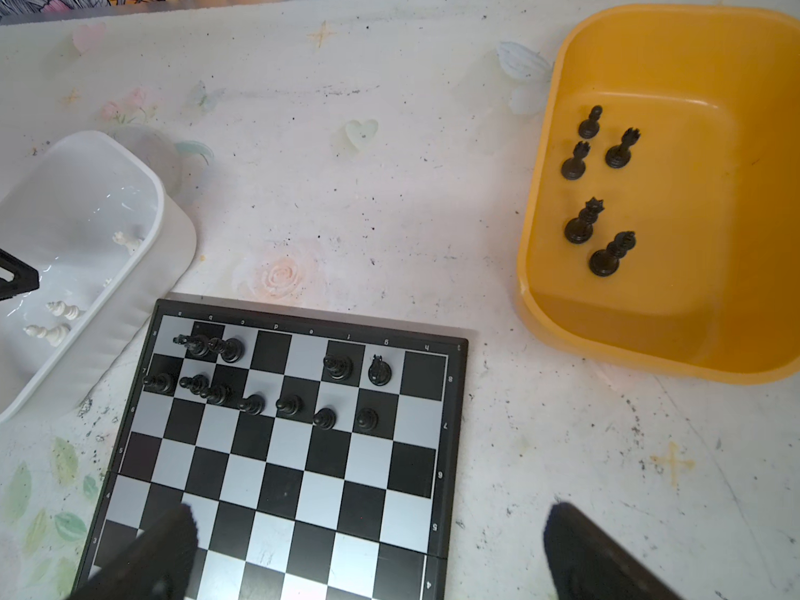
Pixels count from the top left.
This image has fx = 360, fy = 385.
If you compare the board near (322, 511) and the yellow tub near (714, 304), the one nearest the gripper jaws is the board.
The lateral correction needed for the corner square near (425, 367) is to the right.
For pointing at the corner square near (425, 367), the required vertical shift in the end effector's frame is down.
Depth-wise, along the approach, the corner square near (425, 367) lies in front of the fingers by 16.7 cm.
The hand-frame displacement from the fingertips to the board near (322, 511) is 3.3 cm to the left, 14.9 cm down and 11.4 cm forward.
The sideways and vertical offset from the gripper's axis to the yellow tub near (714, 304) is 25.3 cm to the right and 2.2 cm down.
